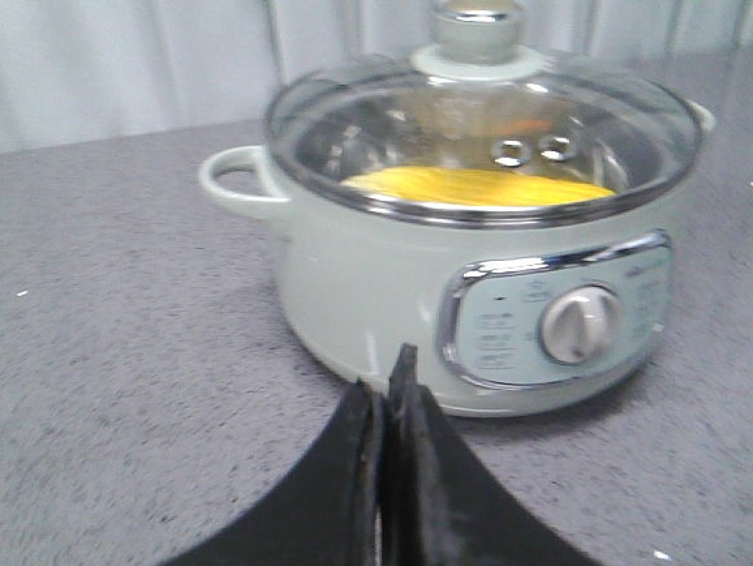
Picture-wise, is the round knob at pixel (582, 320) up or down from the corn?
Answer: Down
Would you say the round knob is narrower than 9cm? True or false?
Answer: True
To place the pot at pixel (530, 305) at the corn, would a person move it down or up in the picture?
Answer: Up
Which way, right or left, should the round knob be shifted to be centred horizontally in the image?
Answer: Left
